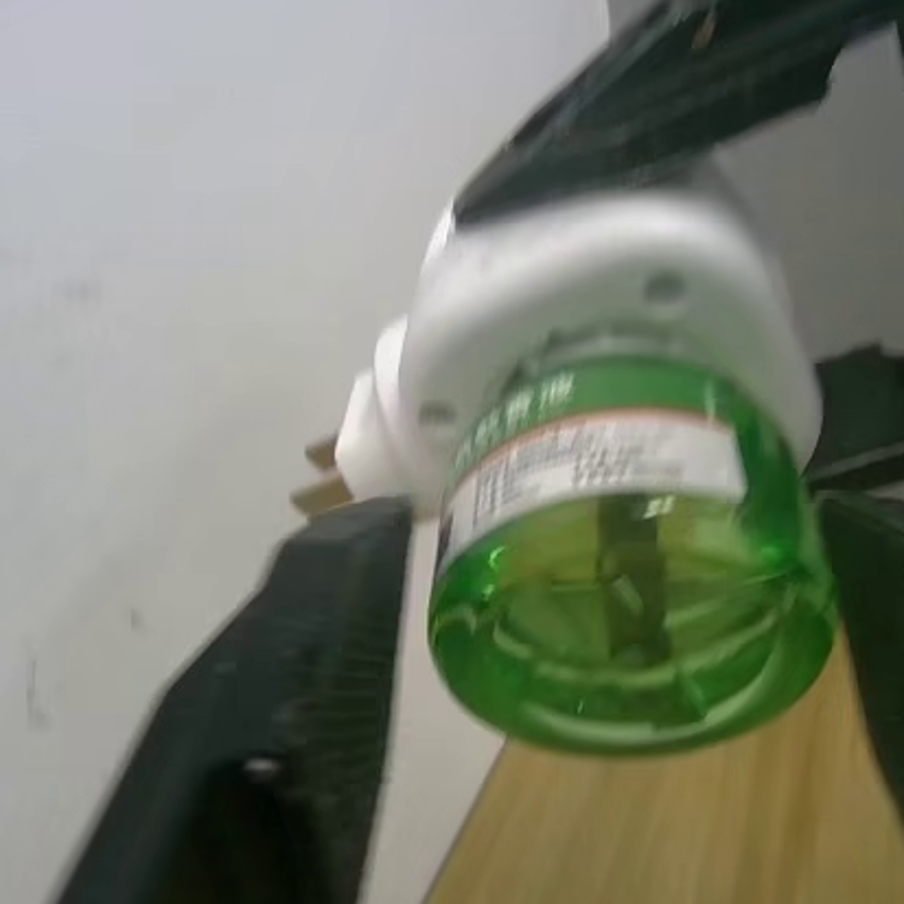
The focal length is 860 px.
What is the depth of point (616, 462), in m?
0.09
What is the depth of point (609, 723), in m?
0.10
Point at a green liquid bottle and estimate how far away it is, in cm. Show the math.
Location: (607, 648)
Edges: (632, 357), (632, 751)
Size in pixels = 751 - 357 = 394 px
Physical size ≈ 4.6 cm
Distance from the camera = focal length × physical size / size in pixels = 860 × 4.6 / 394 = 10.0 cm
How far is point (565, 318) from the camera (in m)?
0.10
